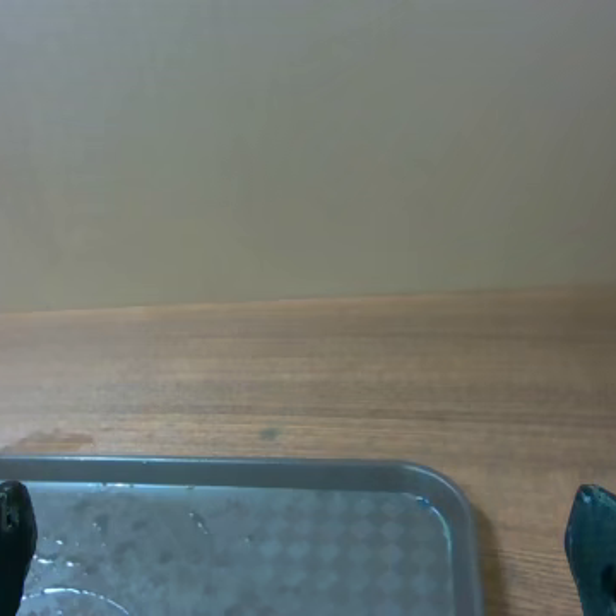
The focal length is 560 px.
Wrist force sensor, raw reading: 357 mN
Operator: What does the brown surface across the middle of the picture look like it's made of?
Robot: Wood or wood-look laminate
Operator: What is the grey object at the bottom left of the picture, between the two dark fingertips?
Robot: A tray
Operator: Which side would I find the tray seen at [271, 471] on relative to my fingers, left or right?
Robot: Left
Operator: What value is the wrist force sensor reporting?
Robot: 357 mN
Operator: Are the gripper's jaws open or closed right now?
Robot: Open
